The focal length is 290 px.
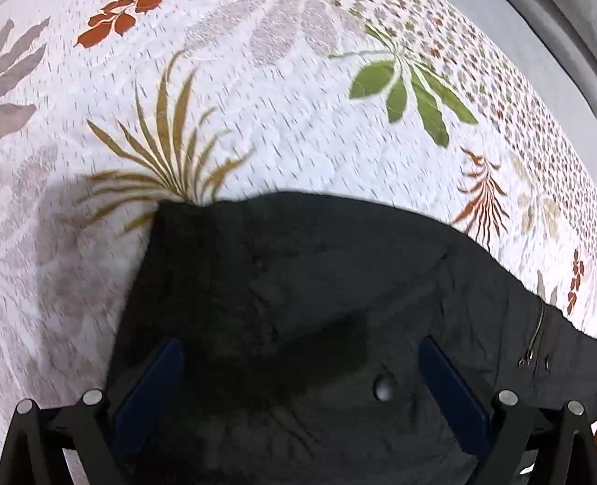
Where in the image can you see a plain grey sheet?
(504,26)

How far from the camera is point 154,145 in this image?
129mm

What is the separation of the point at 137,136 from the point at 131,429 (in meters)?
0.13

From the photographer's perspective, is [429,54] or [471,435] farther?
[429,54]

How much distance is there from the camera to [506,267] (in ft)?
0.70

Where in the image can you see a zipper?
[538, 331]

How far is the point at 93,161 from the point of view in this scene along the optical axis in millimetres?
117

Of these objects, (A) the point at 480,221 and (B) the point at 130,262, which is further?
(A) the point at 480,221

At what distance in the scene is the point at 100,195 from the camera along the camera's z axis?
11.8 cm

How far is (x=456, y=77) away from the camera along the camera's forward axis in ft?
0.68

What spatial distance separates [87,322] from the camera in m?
0.11

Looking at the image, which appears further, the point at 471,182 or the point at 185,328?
the point at 471,182

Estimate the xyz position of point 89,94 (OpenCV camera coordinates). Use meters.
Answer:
(-0.120, -0.088, 0.115)

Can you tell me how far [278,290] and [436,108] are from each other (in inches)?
7.47

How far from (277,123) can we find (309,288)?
0.303 feet

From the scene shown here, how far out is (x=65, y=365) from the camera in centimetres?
10.1

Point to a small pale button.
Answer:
[384, 390]

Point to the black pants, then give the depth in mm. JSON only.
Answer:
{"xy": [299, 326], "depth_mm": 126}

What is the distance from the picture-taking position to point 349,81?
0.17 metres

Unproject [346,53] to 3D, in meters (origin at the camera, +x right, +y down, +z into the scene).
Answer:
(0.034, -0.135, 0.168)

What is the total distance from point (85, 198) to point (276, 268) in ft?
0.35
